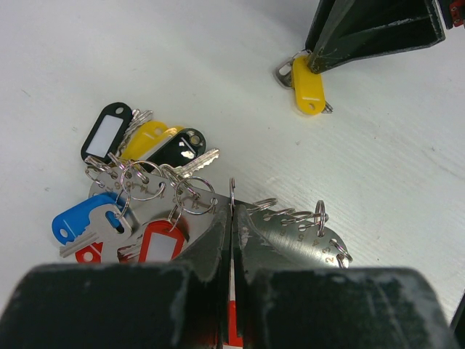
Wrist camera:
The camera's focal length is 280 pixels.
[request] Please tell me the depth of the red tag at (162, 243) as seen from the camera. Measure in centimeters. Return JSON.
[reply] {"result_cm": 16}
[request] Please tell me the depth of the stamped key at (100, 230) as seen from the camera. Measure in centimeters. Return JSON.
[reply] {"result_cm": 16}
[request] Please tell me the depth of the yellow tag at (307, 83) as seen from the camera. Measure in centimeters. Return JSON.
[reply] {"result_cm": 20}
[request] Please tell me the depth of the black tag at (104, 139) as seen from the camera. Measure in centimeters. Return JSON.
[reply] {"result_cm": 19}
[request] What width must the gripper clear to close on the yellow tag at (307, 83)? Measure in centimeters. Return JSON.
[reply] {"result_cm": 2}
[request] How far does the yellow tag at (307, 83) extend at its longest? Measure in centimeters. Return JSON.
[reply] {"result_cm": 4}
